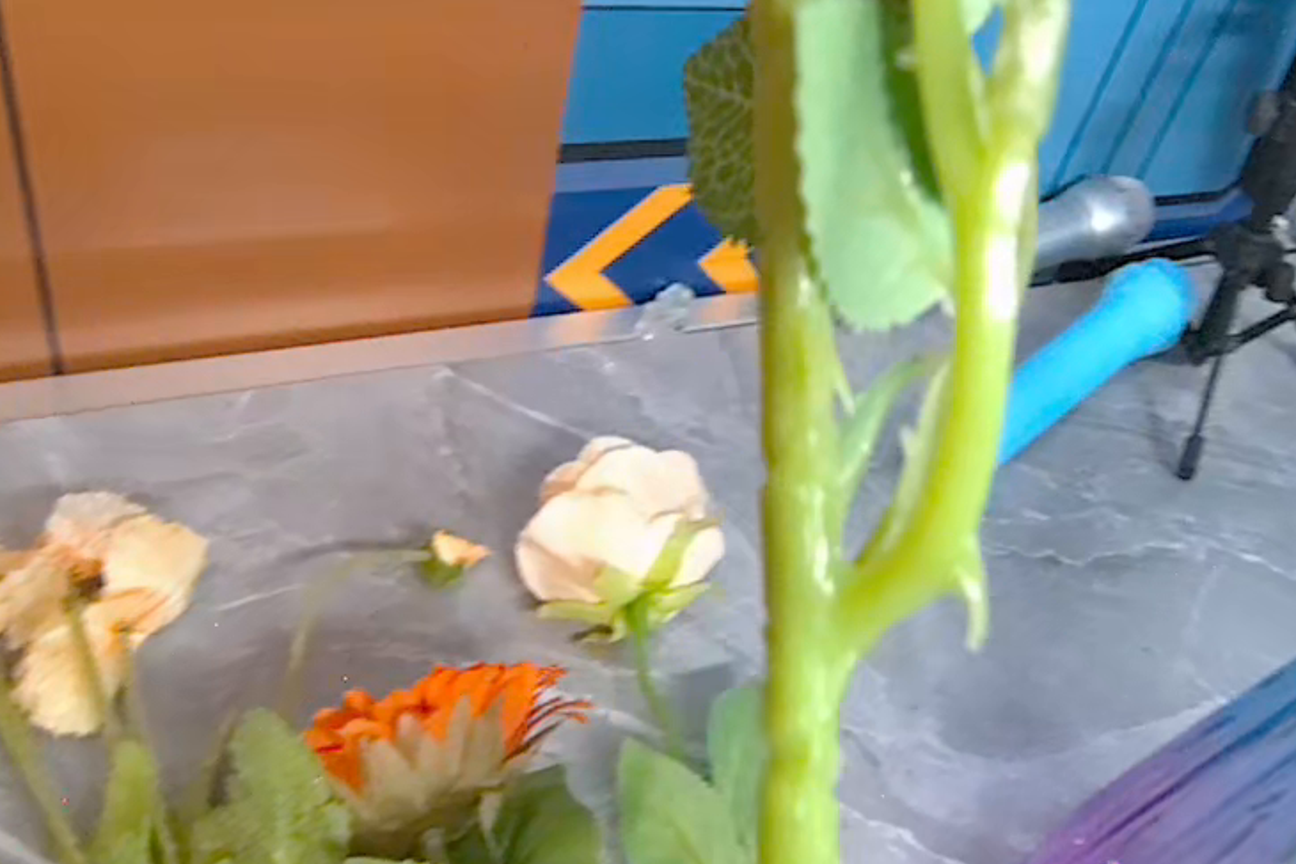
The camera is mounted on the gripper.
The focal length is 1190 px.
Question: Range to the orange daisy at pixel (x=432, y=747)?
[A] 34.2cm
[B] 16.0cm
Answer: [A]

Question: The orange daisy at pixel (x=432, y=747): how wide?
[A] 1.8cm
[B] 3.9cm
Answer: [B]

